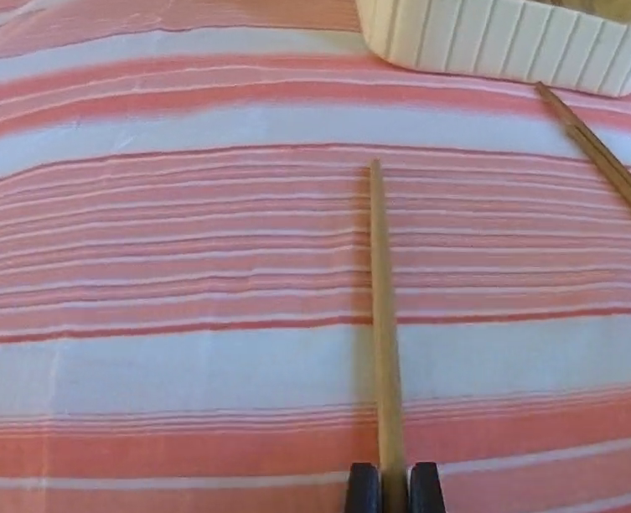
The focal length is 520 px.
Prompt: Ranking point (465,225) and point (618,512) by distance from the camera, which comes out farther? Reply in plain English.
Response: Looks like point (465,225).

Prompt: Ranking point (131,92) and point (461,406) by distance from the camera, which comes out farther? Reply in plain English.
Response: Looks like point (131,92).

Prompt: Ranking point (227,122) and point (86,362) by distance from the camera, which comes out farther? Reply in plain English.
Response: Looks like point (227,122).

